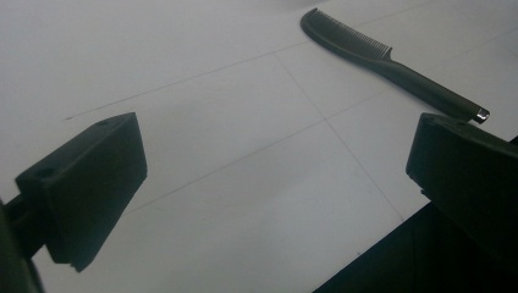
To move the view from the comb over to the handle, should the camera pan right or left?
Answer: Right.
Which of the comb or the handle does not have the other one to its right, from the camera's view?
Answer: The handle.
